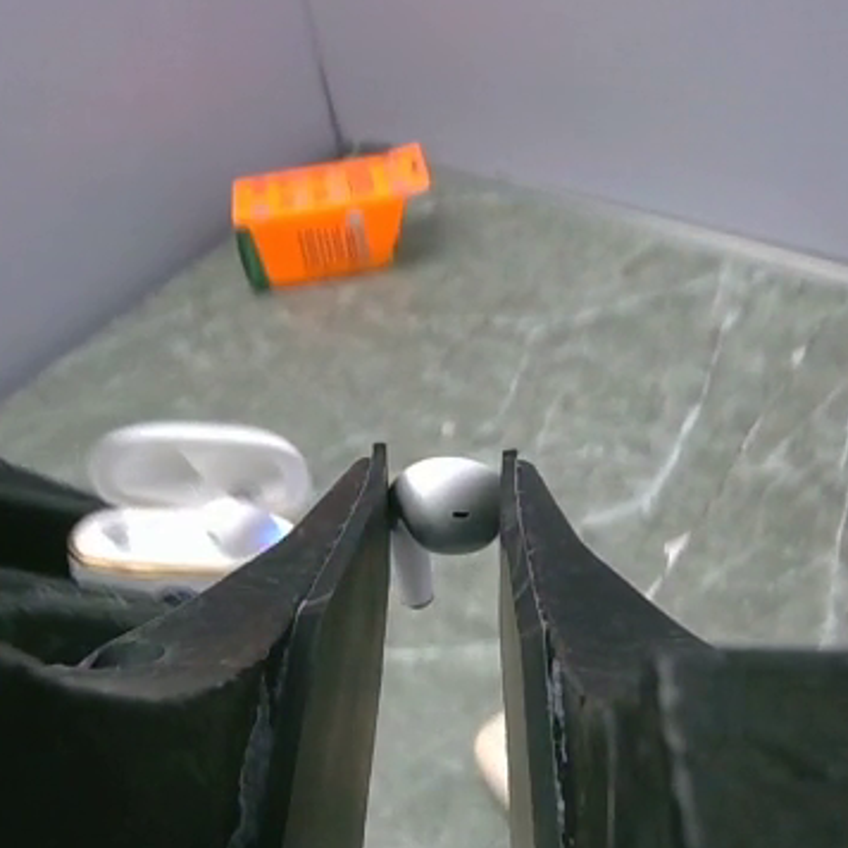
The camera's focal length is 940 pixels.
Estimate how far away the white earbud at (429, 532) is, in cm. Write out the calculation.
Physical size ≈ 1.3 cm
Endpoints: (391, 532), (499, 532)
Apparent size = 499 - 391 = 108 px
Depth = focal length × physical size / apparent size = 940 × 1.3 / 108 = 11.3 cm
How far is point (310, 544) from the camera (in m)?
0.105
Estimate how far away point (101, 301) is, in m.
0.812
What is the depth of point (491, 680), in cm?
3.3
